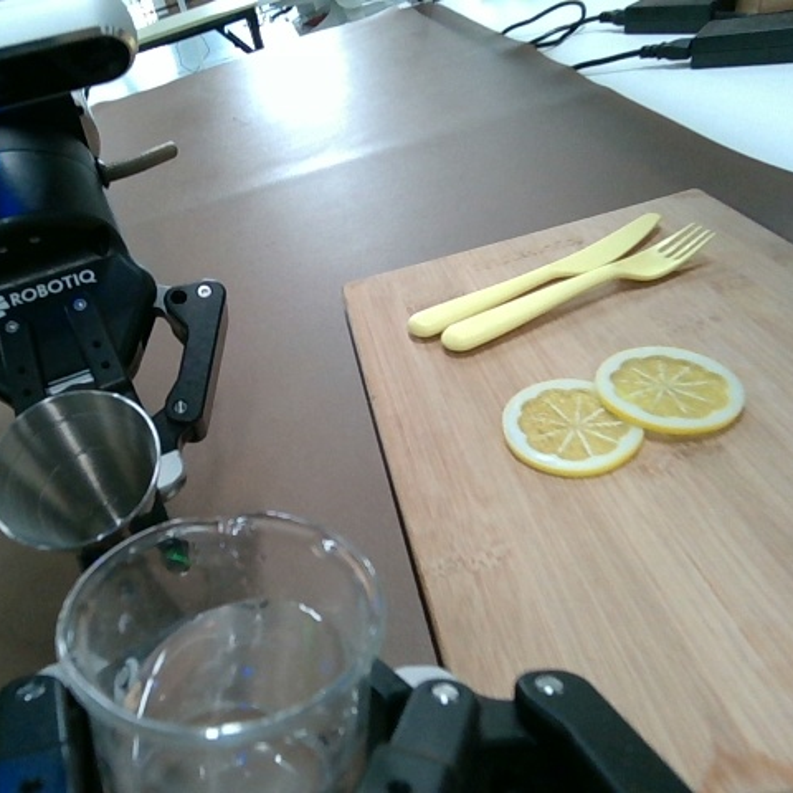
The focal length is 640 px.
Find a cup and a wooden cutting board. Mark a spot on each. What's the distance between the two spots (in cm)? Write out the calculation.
Cup: at (220, 640), depth ≈ 15.2 cm
Wooden cutting board: at (664, 579), depth ≈ 21.8 cm
Difference in the image plane ≈ 14.4 cm
Depth difference = 21.8 - 15.2 = 6.6 cm
Total distance = √(difference in the image plane² + depth difference²) = √(14.4² + 6.6²) = 15.8 cm
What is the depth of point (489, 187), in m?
0.530
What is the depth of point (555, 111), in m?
0.620
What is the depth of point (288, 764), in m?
0.108
